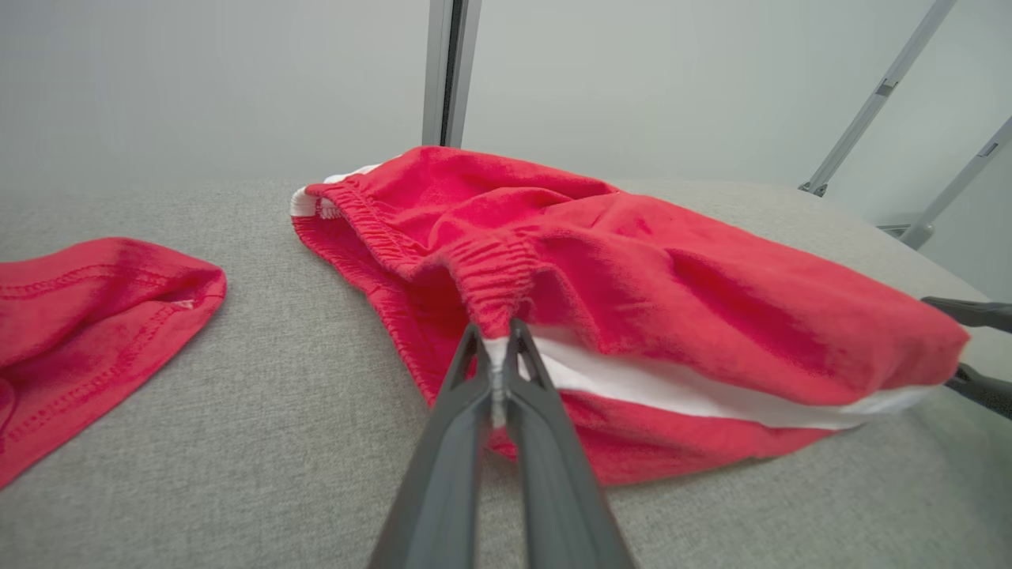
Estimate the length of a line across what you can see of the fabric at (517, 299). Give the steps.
Real size: about 30.5 cm
Edge pixels: (291, 217), (858, 424)
Size in pixels = sqrt((858 - 291)^2 + (424 - 217)^2) = 604 px
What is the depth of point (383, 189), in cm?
22.5
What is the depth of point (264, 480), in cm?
12.2
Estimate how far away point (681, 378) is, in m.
0.139
